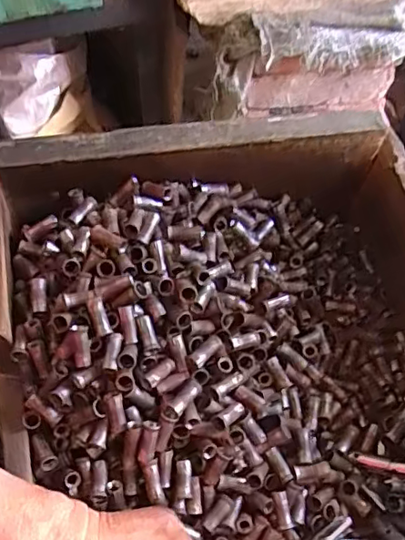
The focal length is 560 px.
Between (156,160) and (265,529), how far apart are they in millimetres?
273

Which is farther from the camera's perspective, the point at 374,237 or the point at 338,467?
the point at 374,237

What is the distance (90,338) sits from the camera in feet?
1.170

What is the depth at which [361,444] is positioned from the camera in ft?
1.347

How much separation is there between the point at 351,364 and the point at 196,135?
0.707 ft

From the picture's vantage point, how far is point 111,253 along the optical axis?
1.281 feet

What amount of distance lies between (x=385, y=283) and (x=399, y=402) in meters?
0.110

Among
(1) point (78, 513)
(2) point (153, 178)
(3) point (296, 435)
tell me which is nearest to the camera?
(1) point (78, 513)

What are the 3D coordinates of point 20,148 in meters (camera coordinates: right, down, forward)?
(-0.129, -0.083, 0.410)

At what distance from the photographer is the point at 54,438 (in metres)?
0.355

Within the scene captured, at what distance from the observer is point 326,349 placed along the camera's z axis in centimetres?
43.8

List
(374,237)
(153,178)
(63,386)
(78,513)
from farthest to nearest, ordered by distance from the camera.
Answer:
1. (374,237)
2. (153,178)
3. (63,386)
4. (78,513)

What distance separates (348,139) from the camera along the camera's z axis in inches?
18.00

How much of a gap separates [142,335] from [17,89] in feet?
2.217

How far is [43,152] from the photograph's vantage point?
16.19 inches

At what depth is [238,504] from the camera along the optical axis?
14.18 inches

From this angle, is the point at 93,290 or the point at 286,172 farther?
the point at 286,172

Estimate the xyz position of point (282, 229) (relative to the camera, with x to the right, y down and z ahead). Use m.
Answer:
(0.067, -0.032, 0.486)

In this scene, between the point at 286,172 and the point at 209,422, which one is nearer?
the point at 209,422

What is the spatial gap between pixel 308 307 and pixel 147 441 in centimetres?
17.6

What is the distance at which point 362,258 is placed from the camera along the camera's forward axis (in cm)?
50.5

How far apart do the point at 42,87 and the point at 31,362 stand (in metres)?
0.668

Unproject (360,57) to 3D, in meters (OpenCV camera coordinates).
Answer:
(0.227, -0.300, 0.867)
